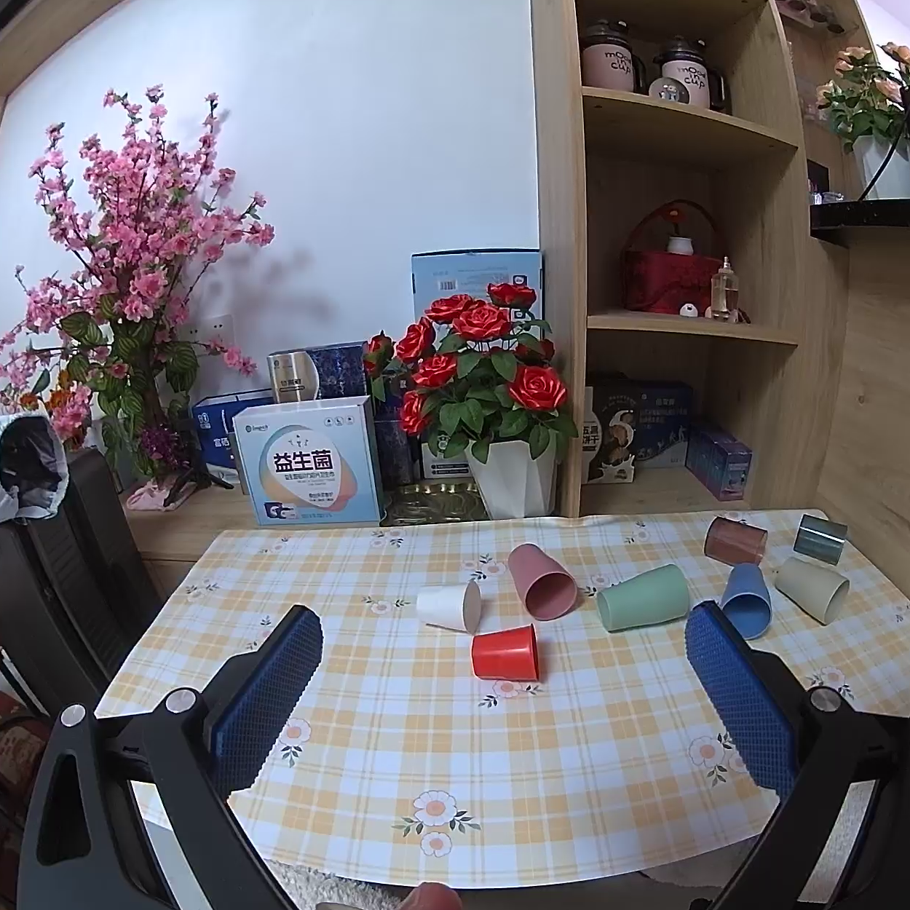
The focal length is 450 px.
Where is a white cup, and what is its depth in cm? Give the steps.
Position in the image: (444, 606)
Edges: (448, 584), (448, 629)
Size in pixels = 629 - 584 = 45 px
True size: about 5.5 cm
Distance = focal length * true size / size in pixels = 450 * 5.5 / 45 = 55.0 cm
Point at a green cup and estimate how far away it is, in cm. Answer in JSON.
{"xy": [654, 596], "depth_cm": 51.1}
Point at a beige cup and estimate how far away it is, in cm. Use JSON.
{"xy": [816, 590], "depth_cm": 49.0}
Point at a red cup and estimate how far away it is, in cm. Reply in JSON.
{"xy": [501, 655], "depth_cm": 44.4}
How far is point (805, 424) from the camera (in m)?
0.716
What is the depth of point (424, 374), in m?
0.602
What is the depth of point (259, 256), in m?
0.881
